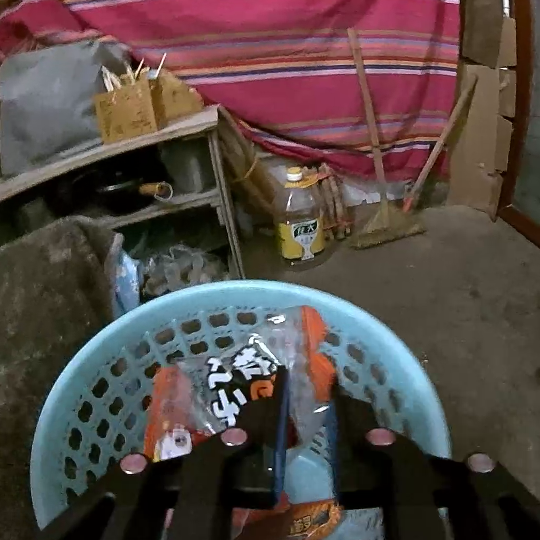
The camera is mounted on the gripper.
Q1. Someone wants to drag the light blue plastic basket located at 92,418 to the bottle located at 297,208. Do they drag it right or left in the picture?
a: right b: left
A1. a

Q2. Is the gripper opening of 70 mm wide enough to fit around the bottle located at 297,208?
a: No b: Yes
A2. a

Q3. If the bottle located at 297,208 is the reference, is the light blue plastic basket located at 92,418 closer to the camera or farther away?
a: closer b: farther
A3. a

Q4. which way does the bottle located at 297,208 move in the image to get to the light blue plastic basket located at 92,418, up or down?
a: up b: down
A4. b

